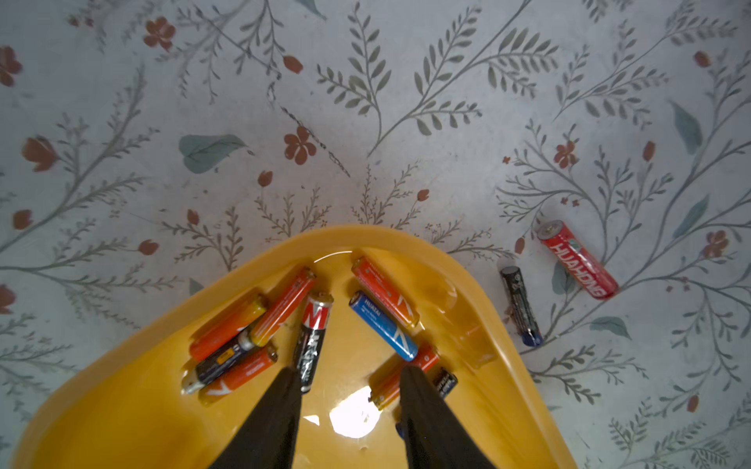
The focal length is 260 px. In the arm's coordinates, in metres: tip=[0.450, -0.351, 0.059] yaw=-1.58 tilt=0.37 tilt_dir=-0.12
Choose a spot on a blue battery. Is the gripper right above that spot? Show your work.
Blue battery: at (382, 326)
Where the gripper would land: (354, 321)
Offset right in the picture ~ 0.014 m
Offset up in the picture ~ 0.000 m
Picture right, in the arm's axes = (cos(yaw), sin(yaw)) = (cos(-1.58), sin(-1.58)) = (-0.009, -1.000)
Picture up, in the arm's axes = (-sin(yaw), cos(yaw)) = (1.000, -0.009)
Move = offset right * picture right + offset up * picture up = 0.014 * (-0.009, -1.000) + 0.000 * (1.000, -0.009) = (0.000, -0.014) m
New position = tip + move = (0.450, -0.351) + (0.000, -0.014) = (0.450, -0.365) m
Length of the move = sqrt(0.000**2 + (-0.014)**2) = 0.014 m
Lined up (within 0.02 m)? 0.014 < 0.02, so yes
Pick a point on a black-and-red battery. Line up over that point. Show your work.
Black-and-red battery: at (313, 336)
Where the gripper would land: (354, 321)
Offset right in the picture ~ -0.021 m
Offset up in the picture ~ -0.003 m
Picture right, in the arm's axes = (cos(yaw), sin(yaw)) = (cos(-1.58), sin(-1.58)) = (-0.009, -1.000)
Picture up, in the arm's axes = (-sin(yaw), cos(yaw)) = (1.000, -0.009)
Move = offset right * picture right + offset up * picture up = -0.021 * (-0.009, -1.000) + (-0.003) * (1.000, -0.009) = (-0.003, 0.021) m
New position = tip + move = (0.450, -0.351) + (-0.003, 0.021) = (0.447, -0.330) m
Length of the move = sqrt((-0.003)**2 + 0.021**2) = 0.021 m
Already lined up (within 0.02 m)? 0.021 >= 0.02, so no
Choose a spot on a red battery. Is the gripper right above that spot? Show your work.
Red battery: at (577, 260)
Where the gripper would land: (354, 321)
Offset right in the picture ~ 0.122 m
Offset up in the picture ~ 0.030 m
Picture right, in the arm's axes = (cos(yaw), sin(yaw)) = (cos(-1.58), sin(-1.58)) = (-0.009, -1.000)
Picture up, in the arm's axes = (-sin(yaw), cos(yaw)) = (1.000, -0.009)
Move = offset right * picture right + offset up * picture up = 0.122 * (-0.009, -1.000) + 0.030 * (1.000, -0.009) = (0.029, -0.122) m
New position = tip + move = (0.450, -0.351) + (0.029, -0.122) = (0.479, -0.473) m
Length of the move = sqrt(0.029**2 + (-0.122)**2) = 0.125 m
Lined up (within 0.02 m)? 0.125 >= 0.02, so no
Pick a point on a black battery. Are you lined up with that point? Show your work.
Black battery: at (522, 306)
Where the gripper would land: (354, 321)
Offset right in the picture ~ 0.093 m
Offset up in the picture ~ 0.007 m
Picture right, in the arm's axes = (cos(yaw), sin(yaw)) = (cos(-1.58), sin(-1.58)) = (-0.009, -1.000)
Picture up, in the arm's axes = (-sin(yaw), cos(yaw)) = (1.000, -0.009)
Move = offset right * picture right + offset up * picture up = 0.093 * (-0.009, -1.000) + 0.007 * (1.000, -0.009) = (0.006, -0.093) m
New position = tip + move = (0.450, -0.351) + (0.006, -0.093) = (0.456, -0.444) m
Length of the move = sqrt(0.006**2 + (-0.093)**2) = 0.093 m
Lined up (within 0.02 m)? 0.093 >= 0.02, so no
